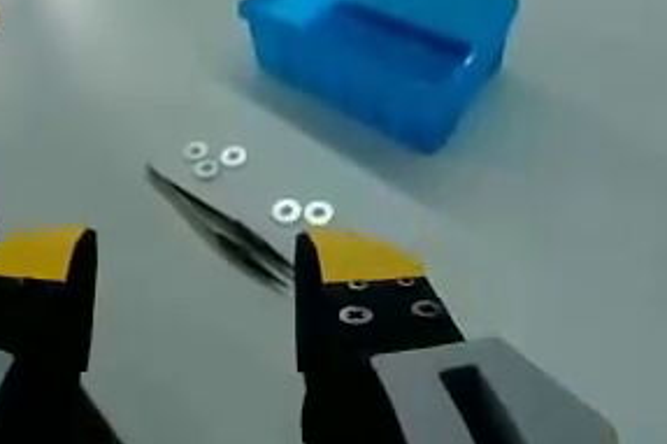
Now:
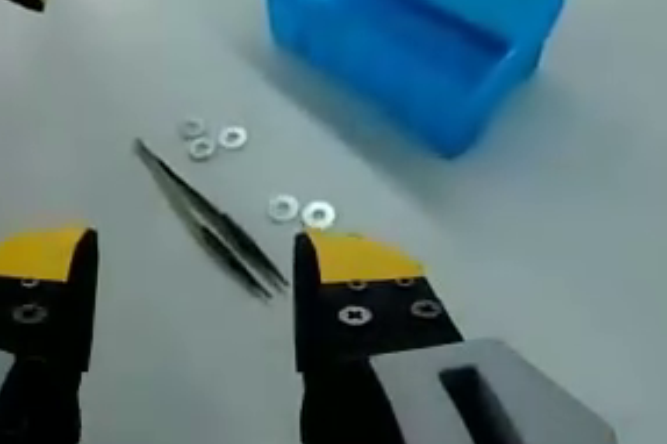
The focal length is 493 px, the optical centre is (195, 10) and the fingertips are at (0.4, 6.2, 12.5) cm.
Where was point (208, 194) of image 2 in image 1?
[218, 205]
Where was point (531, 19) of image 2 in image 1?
[489, 24]
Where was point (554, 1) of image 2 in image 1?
[509, 4]
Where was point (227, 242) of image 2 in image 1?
[244, 246]
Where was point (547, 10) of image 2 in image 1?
[504, 13]
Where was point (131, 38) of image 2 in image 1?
[127, 77]
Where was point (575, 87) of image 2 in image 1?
[542, 82]
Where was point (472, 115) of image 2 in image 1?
[447, 114]
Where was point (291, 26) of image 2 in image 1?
[275, 53]
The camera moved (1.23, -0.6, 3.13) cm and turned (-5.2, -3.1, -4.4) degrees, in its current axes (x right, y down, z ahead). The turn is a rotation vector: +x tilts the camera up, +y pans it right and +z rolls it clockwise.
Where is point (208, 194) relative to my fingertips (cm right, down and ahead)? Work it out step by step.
In image 1: (218, 205)
Lens distortion: too large to triangulate
Depth ~ 23.9 cm
Right of the camera ~ 0.6 cm
Down from the camera ~ 9.3 cm
Offset = (right, down, depth) - fingertips = (0.6, 9.3, 23.9) - (0.4, 6.2, 12.5) = (0.2, 3.1, 11.4) cm
Between the fingers? no
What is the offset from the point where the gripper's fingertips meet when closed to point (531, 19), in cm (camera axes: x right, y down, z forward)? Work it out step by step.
In image 1: (489, 24)
Lens distortion: too large to triangulate
Depth ~ 25.5 cm
Right of the camera ~ 20.9 cm
Down from the camera ~ 0.5 cm
Offset = (right, down, depth) - fingertips = (20.9, 0.5, 25.5) - (0.4, 6.2, 12.5) = (20.5, -5.7, 13.0) cm
Between the fingers? no
